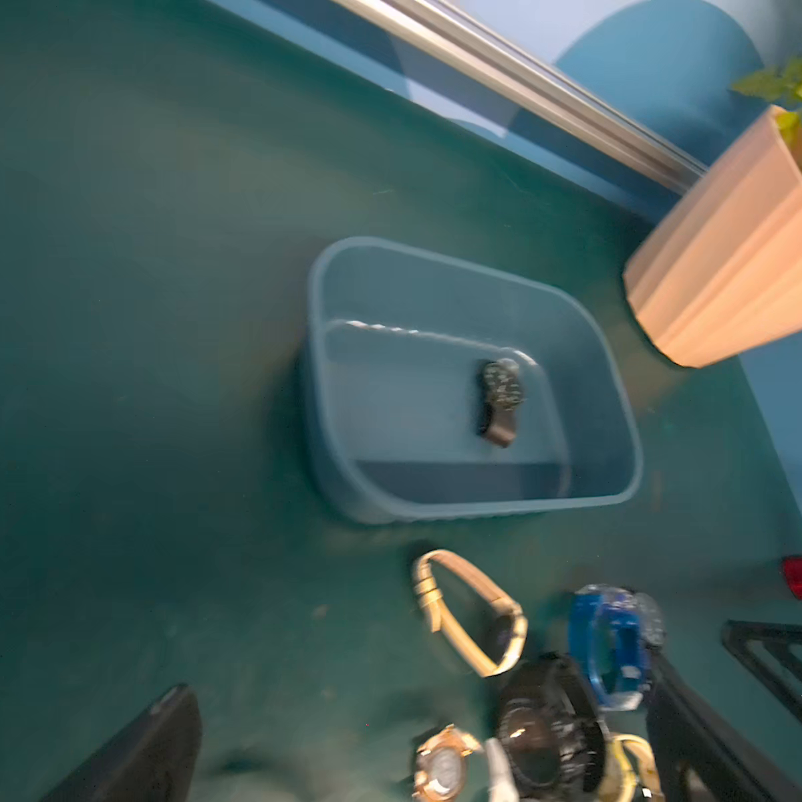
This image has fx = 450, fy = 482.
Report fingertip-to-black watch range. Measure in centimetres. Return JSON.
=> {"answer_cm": 25.3}
